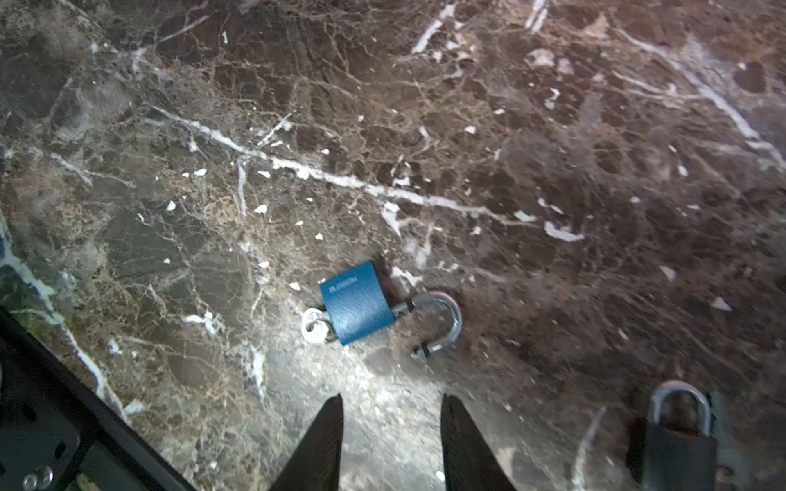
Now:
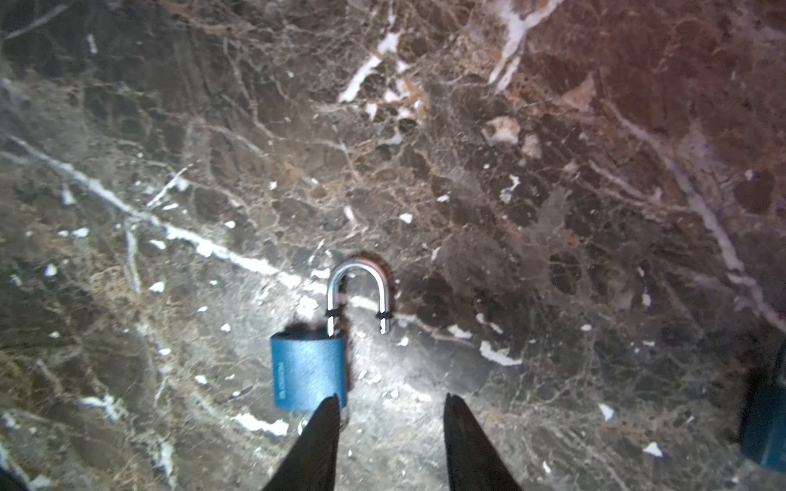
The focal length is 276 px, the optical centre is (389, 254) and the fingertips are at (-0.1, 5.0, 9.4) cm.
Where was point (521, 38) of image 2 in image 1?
out of view
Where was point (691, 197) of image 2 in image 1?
[700, 87]
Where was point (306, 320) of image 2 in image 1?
[390, 222]
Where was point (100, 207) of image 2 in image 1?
[218, 151]
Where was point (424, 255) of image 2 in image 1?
[488, 157]
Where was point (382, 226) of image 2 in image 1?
[451, 138]
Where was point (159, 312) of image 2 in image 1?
[261, 230]
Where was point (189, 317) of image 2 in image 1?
[287, 231]
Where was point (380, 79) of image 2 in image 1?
[442, 35]
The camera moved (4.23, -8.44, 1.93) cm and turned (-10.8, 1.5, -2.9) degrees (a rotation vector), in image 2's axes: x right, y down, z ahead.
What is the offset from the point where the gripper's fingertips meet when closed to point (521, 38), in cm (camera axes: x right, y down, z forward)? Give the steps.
Same point in image 1: out of view, so can't triangulate
Estimated depth ≈ 12.5 cm
Right of the camera ≈ 6.0 cm
Down from the camera ≈ -9.2 cm
Offset = (right, down, depth) − fingertips = (6.0, -9.2, 12.5) − (-0.1, 5.0, 9.4) = (6.1, -14.2, 3.1) cm
Between the fingers? no
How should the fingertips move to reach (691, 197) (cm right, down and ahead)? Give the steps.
Same point in image 1: (700, 87)
Lens distortion: small
Corrected for the turn = (700, 87) rotated by (10.8, -1.5, 2.9) degrees = (736, 32)
Parallax in y = 32 − 197 = -165 px
Pixels from centre = 32 − 254 = -222 px
Depth = (focal length × move down − pixels from centre × move ahead) ÷ parallax = (276 × (-8.44) − (-222) × 1.93) ÷ (-165) = (-2329.44 − (-428.46)) ÷ (-165) = -1900.98 ÷ (-165) = 11.5 cm
Right of the camera = (x − centre x) × depth ÷ focal length = (691 − 389) × 11.5 ÷ 276 = 12.6 cm
Down from the camera = (y − centre y) × depth ÷ focal length = (197 − 254) × 11.5 ÷ 276 = -2.4 cm
Offset = (right, down, depth) − fingertips = (12.6, -2.4, 11.5) − (-0.1, 5.0, 9.4) = (12.7, -7.4, 2.1) cm
Between the fingers? no
